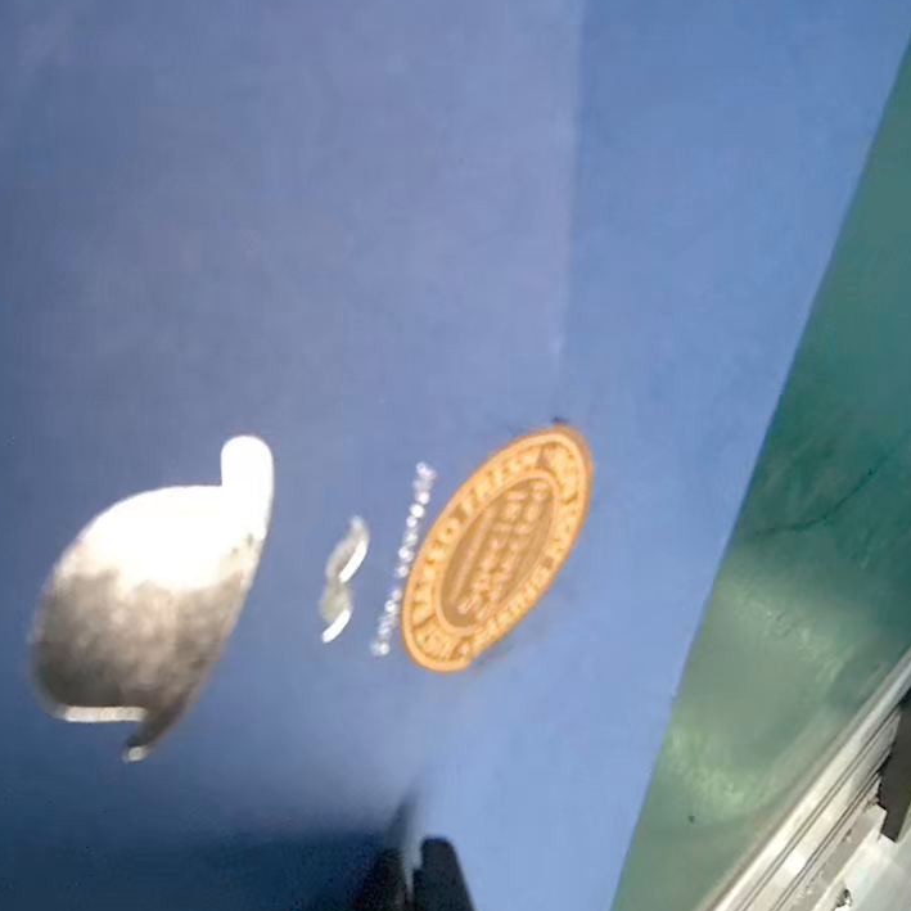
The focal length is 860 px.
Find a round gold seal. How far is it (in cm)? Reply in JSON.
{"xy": [506, 530], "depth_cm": 8.5}
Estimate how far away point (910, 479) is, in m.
0.18
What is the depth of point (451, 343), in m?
0.07
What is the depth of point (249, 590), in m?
0.07
